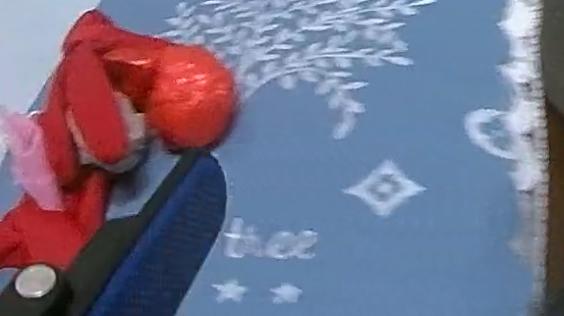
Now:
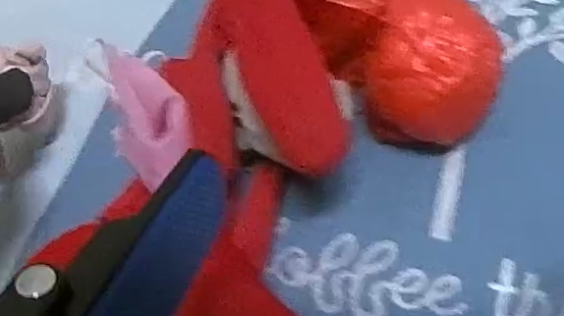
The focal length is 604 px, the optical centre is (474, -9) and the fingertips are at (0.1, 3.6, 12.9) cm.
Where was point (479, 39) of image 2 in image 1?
[214, 76]
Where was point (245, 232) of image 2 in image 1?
[85, 215]
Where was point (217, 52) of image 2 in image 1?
[62, 104]
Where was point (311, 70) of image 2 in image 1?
[110, 108]
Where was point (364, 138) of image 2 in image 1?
[158, 151]
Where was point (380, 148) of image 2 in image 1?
[166, 155]
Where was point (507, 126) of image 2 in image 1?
[245, 135]
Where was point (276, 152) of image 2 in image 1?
[100, 163]
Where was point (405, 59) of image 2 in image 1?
[166, 93]
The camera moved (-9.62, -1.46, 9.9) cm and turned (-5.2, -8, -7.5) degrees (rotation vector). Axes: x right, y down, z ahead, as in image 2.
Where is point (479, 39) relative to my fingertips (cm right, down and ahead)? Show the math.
Same point in image 1: (214, 76)
Lens distortion: too large to triangulate
Estimated depth ≈ 20.1 cm
Right of the camera = (x - centre x) * depth / focal length = (479 - 474) * 20.1 / 604 = 0.2 cm
Down from the camera = (y - centre y) * depth / focal length = (39 - (-9)) * 20.1 / 604 = 1.6 cm
Offset = (right, down, depth) - fingertips = (0.2, 1.6, 20.1) - (0.1, 3.6, 12.9) = (0.1, -2.0, 7.2) cm
If I closed now, would that point be between the fingertips? no
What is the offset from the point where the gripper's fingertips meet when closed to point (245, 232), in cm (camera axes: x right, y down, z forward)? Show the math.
Same point in image 1: (85, 215)
Lens distortion: too large to triangulate
Estimated depth ≈ 17.2 cm
Right of the camera ≈ -7.3 cm
Down from the camera ≈ 7.7 cm
Offset = (right, down, depth) - fingertips = (-7.3, 7.7, 17.2) - (0.1, 3.6, 12.9) = (-7.4, 4.1, 4.3) cm
If I closed now, would that point be between the fingertips? no
